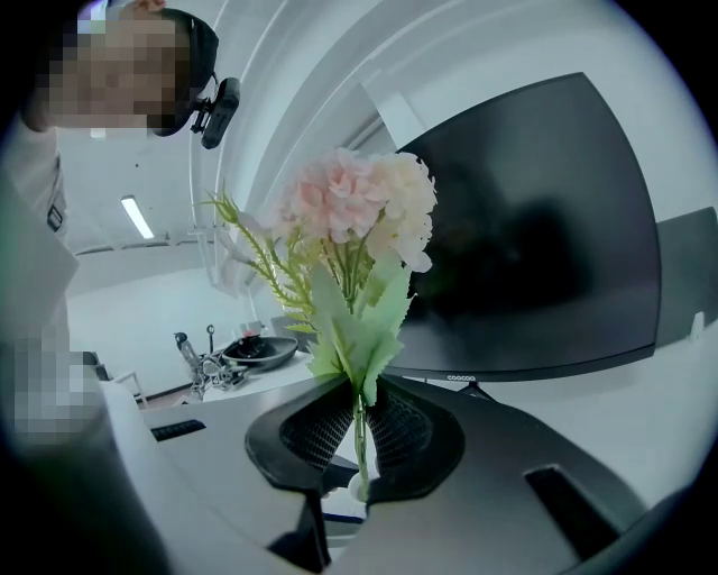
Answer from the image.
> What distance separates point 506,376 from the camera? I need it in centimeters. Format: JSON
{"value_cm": 17.5}
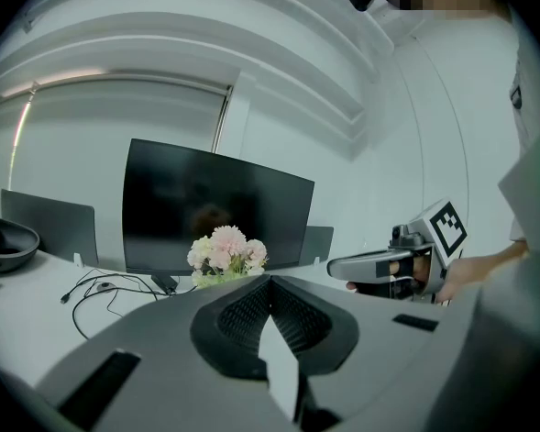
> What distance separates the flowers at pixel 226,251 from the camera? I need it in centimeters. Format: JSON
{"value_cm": 22.3}
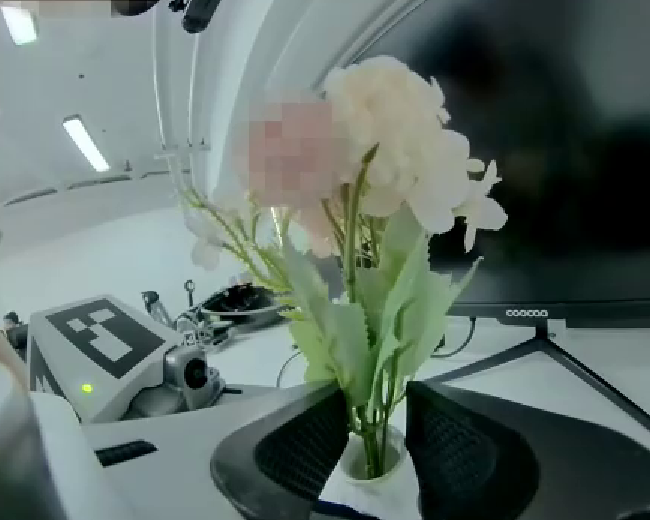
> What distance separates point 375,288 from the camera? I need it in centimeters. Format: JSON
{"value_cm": 8.7}
